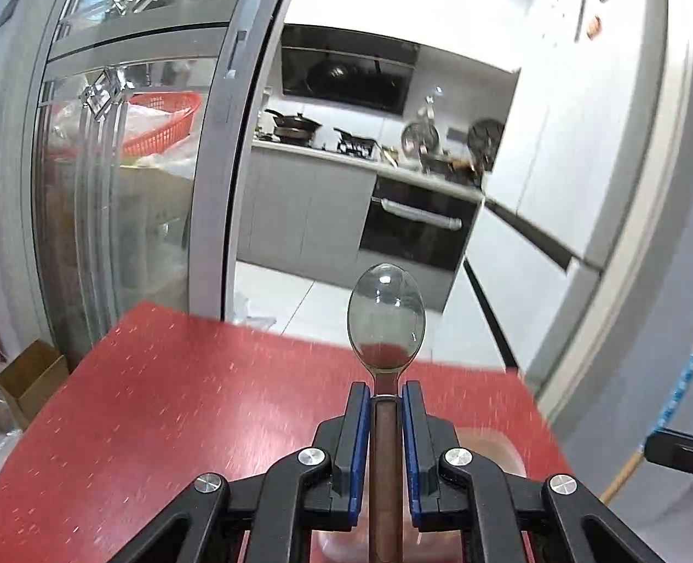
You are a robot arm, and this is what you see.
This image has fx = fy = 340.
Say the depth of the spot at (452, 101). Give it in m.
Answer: 2.01 m
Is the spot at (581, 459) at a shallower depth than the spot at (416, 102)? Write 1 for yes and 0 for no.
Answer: 1
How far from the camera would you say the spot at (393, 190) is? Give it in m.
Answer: 1.83 m
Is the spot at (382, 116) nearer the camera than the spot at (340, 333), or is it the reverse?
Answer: the spot at (340, 333)
